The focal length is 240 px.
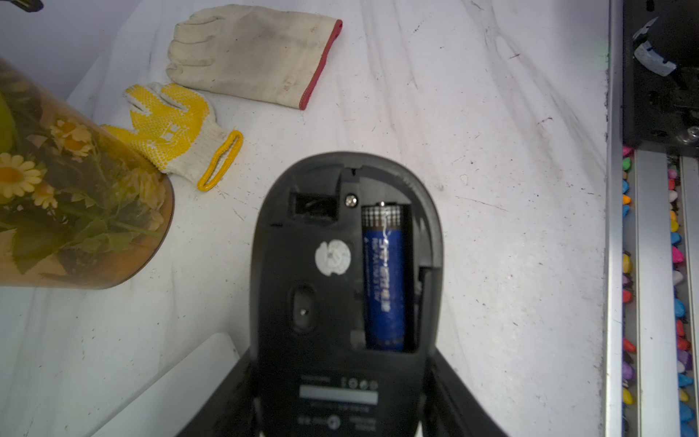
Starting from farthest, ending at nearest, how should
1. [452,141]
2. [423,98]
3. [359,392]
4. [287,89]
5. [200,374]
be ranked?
[287,89]
[423,98]
[452,141]
[200,374]
[359,392]

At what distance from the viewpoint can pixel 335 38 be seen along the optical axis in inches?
12.42

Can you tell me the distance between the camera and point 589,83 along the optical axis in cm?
24.1

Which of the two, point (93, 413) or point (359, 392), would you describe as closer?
point (359, 392)

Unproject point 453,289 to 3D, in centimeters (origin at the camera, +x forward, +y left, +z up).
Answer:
(20.2, -9.0, -5.7)

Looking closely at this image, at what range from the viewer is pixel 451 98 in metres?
0.263

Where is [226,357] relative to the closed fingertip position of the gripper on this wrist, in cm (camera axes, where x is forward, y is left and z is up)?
(10.9, 9.8, -6.0)

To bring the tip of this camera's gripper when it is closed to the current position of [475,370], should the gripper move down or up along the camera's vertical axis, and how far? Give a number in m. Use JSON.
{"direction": "down", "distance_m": 0.057}

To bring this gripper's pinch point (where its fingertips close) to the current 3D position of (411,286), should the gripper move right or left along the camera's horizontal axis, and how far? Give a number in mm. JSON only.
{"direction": "right", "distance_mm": 20}

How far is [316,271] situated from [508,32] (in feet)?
1.158

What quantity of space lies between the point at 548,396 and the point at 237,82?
1.386 ft

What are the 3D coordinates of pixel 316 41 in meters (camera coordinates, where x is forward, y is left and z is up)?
(0.311, 0.035, 0.206)

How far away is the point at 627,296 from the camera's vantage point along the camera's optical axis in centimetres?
18.6

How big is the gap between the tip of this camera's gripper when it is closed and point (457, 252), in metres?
0.153

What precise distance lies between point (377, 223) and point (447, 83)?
262 mm

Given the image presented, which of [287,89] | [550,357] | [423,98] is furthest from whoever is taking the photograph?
[287,89]

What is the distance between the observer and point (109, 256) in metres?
0.230

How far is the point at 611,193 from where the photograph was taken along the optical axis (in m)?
0.205

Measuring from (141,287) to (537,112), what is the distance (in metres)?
0.434

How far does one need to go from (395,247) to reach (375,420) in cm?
4.8

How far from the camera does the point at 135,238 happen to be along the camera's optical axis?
0.796 feet

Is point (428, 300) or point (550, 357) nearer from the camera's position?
point (428, 300)

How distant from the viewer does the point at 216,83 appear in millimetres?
326

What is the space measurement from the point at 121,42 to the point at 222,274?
1.500 feet

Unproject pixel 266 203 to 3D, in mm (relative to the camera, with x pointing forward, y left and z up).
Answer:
(78, 25, 4)

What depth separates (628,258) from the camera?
19.4cm

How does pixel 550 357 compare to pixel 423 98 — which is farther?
pixel 423 98
